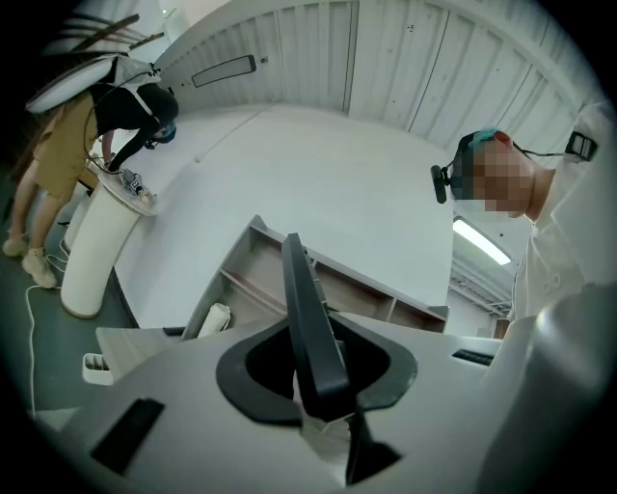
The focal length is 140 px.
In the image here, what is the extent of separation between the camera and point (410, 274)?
1.897ft

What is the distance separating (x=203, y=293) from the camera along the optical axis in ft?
1.512

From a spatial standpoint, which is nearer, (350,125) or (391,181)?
(391,181)

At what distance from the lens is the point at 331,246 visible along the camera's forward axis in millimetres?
647

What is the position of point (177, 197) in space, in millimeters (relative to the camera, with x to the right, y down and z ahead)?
(-977, -342, 826)

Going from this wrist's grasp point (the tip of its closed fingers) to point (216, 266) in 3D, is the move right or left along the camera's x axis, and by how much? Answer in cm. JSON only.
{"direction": "left", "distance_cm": 47.1}

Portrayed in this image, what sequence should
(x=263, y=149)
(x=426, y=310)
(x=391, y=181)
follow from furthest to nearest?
1. (x=263, y=149)
2. (x=391, y=181)
3. (x=426, y=310)

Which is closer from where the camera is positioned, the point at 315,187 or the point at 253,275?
the point at 253,275

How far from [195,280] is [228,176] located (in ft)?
2.254

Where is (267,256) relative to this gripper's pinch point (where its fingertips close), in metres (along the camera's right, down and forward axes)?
(-0.204, 0.003, 0.533)

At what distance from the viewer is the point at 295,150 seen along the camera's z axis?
0.905m

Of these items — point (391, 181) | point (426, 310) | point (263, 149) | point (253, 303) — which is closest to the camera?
point (426, 310)

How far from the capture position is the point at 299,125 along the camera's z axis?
1.036 m

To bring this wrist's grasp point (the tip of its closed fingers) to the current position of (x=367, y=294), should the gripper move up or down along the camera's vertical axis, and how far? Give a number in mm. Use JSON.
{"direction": "down", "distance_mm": 158}

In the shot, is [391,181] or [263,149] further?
[263,149]

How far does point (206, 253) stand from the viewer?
0.666 meters

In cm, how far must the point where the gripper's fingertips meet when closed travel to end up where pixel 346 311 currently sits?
50.5

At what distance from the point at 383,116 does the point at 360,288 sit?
1.504 meters

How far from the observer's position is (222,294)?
55.5cm

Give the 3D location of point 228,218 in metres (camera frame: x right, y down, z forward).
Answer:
(-0.455, -0.139, 0.733)

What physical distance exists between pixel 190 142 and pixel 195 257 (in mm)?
1432

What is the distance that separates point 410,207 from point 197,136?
210.8cm

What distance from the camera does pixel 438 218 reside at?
2.224ft

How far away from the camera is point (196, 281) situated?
61.4cm

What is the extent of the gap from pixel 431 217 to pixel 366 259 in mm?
490

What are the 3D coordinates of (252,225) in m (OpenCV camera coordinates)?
(-0.236, -0.074, 0.560)

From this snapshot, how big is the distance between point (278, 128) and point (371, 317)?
1473mm
